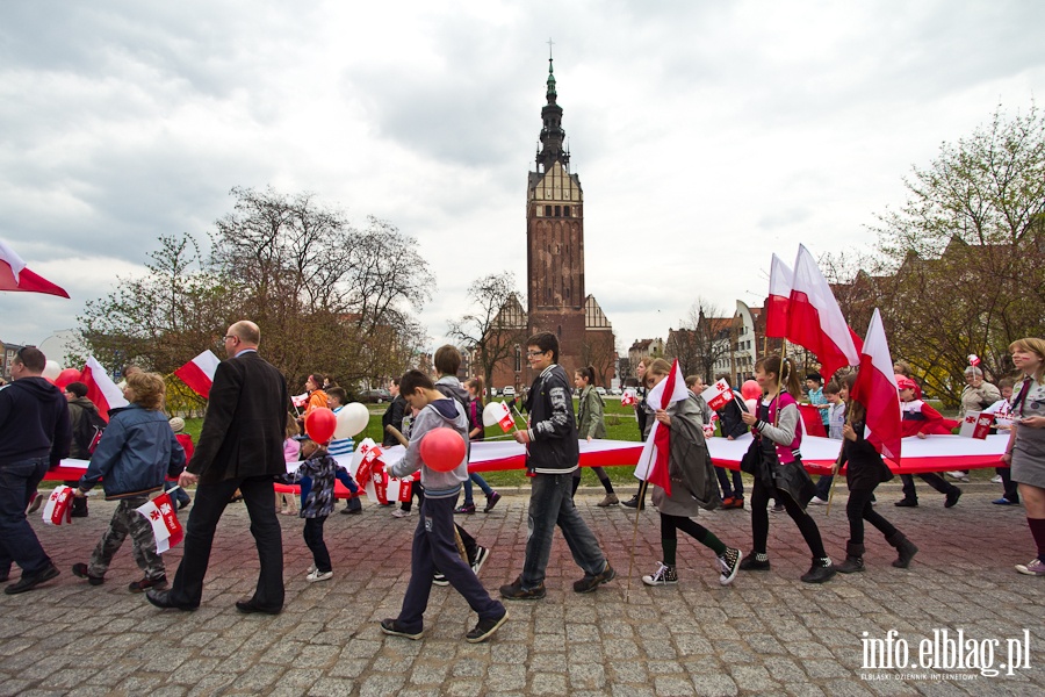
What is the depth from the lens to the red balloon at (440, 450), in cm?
369.5
